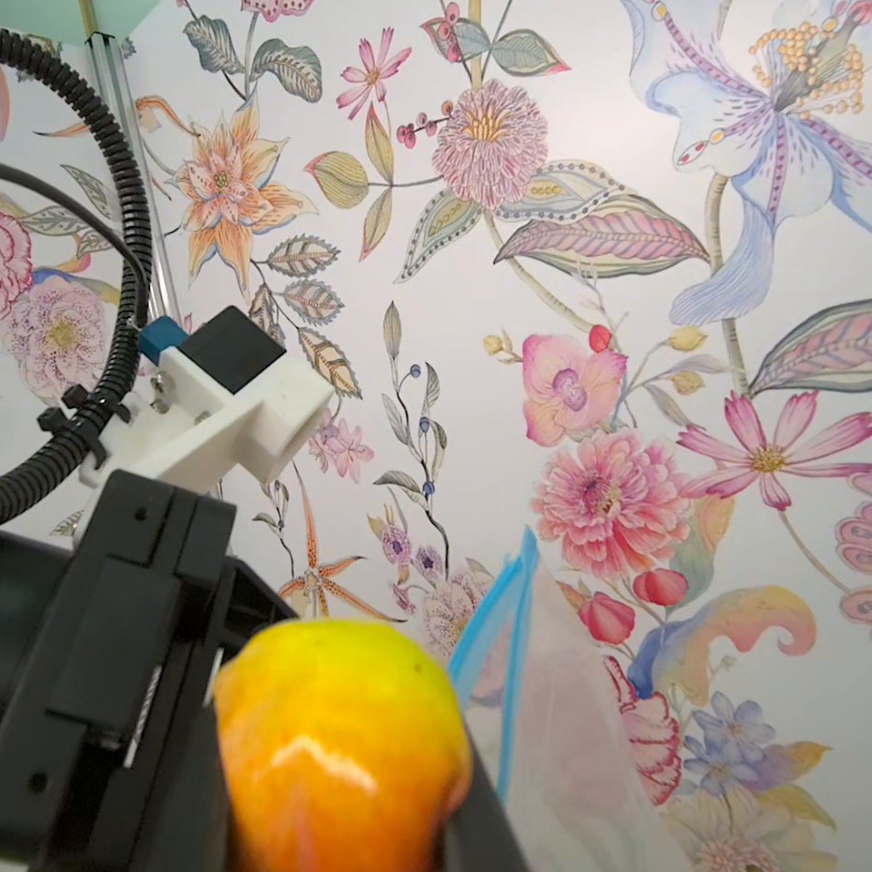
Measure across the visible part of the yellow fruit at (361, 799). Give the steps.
Physical size ~ 2.5 cm
Opposite edges: (231, 799), (461, 799)
Apparent size = 461 - 231 = 230 px
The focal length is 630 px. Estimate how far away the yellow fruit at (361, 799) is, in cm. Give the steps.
Distance from the camera = focal length * physical size / apparent size = 630 * 2.5 / 230 = 6.8 cm
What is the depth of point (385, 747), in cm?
6.6
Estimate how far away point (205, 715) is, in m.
0.075
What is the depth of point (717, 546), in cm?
44.2
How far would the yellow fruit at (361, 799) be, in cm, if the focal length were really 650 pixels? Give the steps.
Distance from the camera = focal length * physical size / apparent size = 650 * 2.5 / 230 = 7.1 cm
